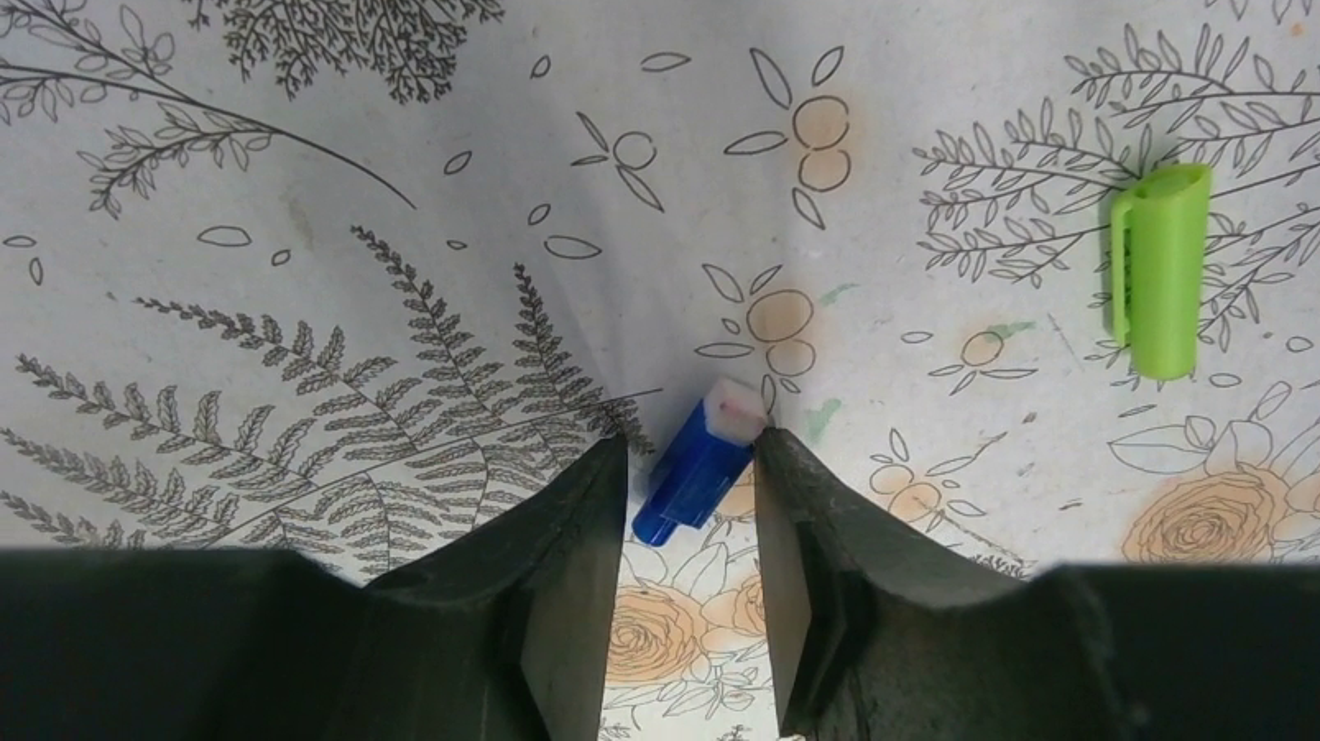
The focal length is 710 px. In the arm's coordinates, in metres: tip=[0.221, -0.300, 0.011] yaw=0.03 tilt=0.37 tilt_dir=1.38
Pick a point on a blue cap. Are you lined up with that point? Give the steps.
Blue cap: pixel (697, 465)
Spot straight below the gripper: (690, 443)
Error right in the picture ≈ 0.002 m
Error up in the picture ≈ -0.002 m
Picture right, in the arm's axes = (cos(yaw), sin(yaw)) = (cos(0.03), sin(0.03)) = (1.000, 0.030)
Picture up, in the arm's axes = (-sin(yaw), cos(yaw)) = (-0.030, 1.000)
Move = error right * picture right + error up * picture up = 0.002 * (1.000, 0.030) + (-0.002) * (-0.030, 1.000) = (0.002, -0.002) m
Target = tip + move = (0.221, -0.300) + (0.002, -0.002) = (0.223, -0.302) m
Length of the move = sqrt(0.002^2 + (-0.002)^2) = 0.003 m
Lined up (within 0.02 m)? 0.003 < 0.02, so yes
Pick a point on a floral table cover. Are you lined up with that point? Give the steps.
Floral table cover: pixel (380, 133)
Spot straight below the gripper: (690, 443)
Error right in the picture ≈ -0.050 m
Error up in the picture ≈ 0.065 m
Picture right, in the arm's axes = (cos(yaw), sin(yaw)) = (cos(0.03), sin(0.03)) = (1.000, 0.030)
Picture up, in the arm's axes = (-sin(yaw), cos(yaw)) = (-0.030, 1.000)
Move = error right * picture right + error up * picture up = -0.050 * (1.000, 0.030) + 0.065 * (-0.030, 1.000) = (-0.052, 0.064) m
Target = tip + move = (0.221, -0.300) + (-0.052, 0.064) = (0.169, -0.236) m
Length of the move = sqrt((-0.052)^2 + 0.064^2) = 0.082 m
Lined up (within 0.02 m)? 0.082 >= 0.02, so no
